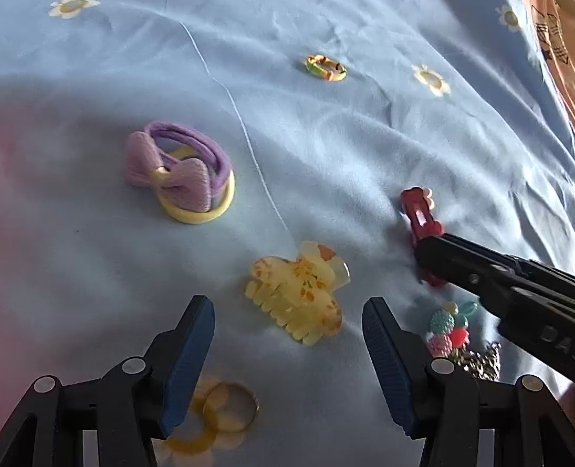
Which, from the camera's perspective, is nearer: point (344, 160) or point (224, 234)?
point (224, 234)

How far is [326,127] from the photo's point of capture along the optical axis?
0.176 m

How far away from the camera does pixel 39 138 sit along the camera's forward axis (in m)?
0.132

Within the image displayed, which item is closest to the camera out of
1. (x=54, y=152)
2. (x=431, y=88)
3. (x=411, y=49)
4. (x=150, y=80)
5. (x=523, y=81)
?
(x=54, y=152)

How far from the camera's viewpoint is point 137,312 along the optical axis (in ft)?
0.403

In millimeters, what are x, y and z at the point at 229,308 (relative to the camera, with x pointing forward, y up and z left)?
(135, -32, 25)

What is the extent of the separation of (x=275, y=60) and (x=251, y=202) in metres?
0.114

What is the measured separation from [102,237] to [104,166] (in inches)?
1.47

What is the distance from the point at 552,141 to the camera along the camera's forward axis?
1.141ft

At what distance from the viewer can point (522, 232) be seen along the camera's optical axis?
21.2 cm

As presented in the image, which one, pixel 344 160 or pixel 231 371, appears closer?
pixel 231 371

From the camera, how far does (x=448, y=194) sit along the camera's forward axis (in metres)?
0.192

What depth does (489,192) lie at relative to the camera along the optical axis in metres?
0.204

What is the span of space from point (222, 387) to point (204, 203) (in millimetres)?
78

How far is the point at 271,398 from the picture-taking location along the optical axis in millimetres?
122

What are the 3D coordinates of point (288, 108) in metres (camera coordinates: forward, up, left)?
(0.173, 0.070, -0.001)

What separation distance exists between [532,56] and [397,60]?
306 mm

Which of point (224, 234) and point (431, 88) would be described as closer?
point (224, 234)

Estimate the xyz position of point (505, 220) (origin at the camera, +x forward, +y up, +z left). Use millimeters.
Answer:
(204, 9, -165)

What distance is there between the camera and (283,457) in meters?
0.111

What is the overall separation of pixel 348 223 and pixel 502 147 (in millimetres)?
185

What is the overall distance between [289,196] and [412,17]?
1.187 ft

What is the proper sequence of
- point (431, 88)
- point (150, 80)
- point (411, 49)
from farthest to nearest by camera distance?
1. point (411, 49)
2. point (431, 88)
3. point (150, 80)
